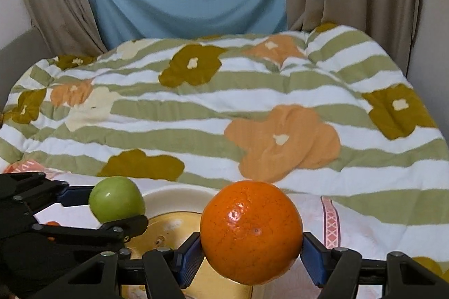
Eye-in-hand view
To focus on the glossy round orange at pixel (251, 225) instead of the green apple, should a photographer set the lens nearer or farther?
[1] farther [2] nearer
2
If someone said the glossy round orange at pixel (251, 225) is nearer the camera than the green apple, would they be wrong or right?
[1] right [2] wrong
1
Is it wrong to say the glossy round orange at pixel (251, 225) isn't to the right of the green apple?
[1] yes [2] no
1
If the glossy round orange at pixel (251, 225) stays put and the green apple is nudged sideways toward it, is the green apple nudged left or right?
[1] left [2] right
2
